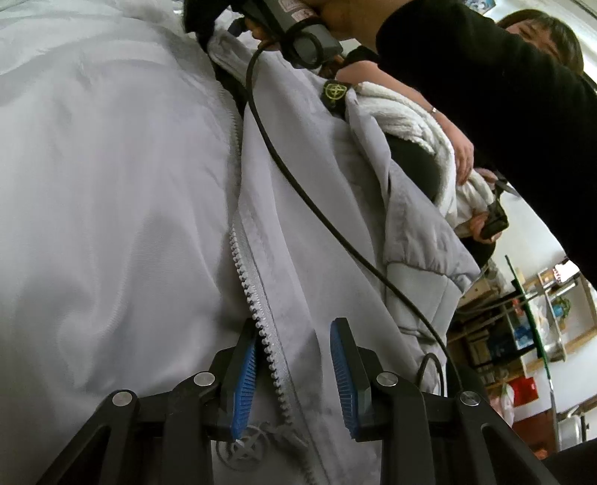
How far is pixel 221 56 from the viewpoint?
0.681 feet

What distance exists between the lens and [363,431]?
0.186 ft

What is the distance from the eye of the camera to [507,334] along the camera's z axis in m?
1.270

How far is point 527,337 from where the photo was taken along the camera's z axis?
3.927 feet

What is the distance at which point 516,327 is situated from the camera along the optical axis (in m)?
1.256

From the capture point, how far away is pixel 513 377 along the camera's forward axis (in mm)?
1173
